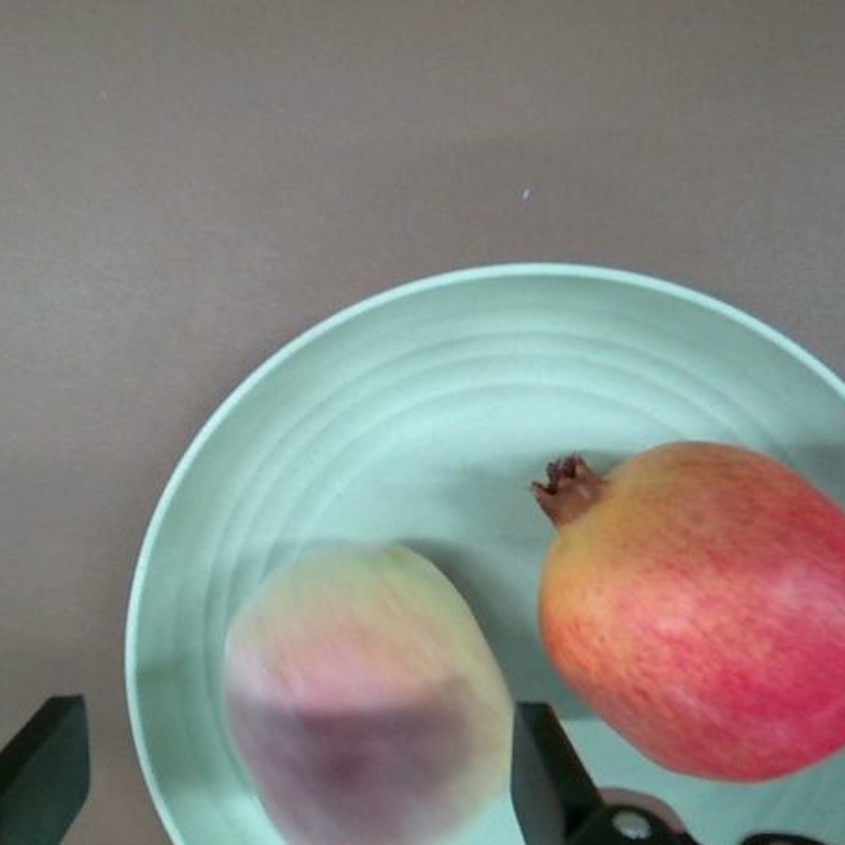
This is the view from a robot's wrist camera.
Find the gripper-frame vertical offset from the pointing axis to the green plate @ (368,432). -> 2.3 inches up.
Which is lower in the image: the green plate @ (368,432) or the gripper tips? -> The gripper tips.
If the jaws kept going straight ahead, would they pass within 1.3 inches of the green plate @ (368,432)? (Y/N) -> N
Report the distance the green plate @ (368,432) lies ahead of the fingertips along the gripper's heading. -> 2.4 inches forward.
